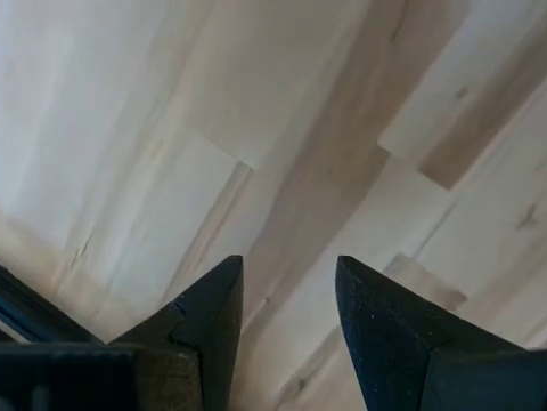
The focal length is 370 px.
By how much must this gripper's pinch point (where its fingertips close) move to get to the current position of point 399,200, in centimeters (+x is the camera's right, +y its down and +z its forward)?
(5.9, -2.3, 8.5)

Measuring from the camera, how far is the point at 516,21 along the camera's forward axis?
165mm

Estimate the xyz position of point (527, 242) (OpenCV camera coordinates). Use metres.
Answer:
(0.126, 0.018, 0.186)

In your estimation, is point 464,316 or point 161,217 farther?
point 161,217

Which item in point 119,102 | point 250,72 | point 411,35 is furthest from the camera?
point 119,102

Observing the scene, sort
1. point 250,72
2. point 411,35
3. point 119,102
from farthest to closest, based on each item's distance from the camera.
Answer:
point 119,102 > point 250,72 > point 411,35

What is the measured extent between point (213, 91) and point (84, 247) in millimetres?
139

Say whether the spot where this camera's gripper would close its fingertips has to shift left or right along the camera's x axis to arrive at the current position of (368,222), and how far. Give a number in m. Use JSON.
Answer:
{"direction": "right", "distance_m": 0.045}

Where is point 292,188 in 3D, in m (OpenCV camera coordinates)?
(0.010, -0.009, 0.205)

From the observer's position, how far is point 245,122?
0.662ft

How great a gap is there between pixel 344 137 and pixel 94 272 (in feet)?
0.620

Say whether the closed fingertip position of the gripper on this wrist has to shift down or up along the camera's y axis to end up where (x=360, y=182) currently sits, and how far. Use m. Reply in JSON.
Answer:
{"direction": "up", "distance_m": 0.032}

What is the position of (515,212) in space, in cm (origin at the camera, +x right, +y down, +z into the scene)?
(11.9, 0.4, 18.4)

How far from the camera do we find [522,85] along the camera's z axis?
170mm

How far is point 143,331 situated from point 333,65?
16.2cm

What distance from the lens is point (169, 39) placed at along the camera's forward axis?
0.200 metres

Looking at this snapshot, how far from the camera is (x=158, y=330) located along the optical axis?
62 mm

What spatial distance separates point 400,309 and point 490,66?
149mm

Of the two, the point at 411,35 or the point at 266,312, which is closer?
the point at 411,35

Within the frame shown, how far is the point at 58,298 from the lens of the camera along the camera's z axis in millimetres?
263

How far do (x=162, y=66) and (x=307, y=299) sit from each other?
157 millimetres

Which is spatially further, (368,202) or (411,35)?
(368,202)

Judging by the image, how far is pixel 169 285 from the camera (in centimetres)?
23.9

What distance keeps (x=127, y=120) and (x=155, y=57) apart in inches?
1.59

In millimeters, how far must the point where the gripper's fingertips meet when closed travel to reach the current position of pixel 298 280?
111

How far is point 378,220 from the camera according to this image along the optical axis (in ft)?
0.654

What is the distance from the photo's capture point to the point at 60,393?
34 millimetres
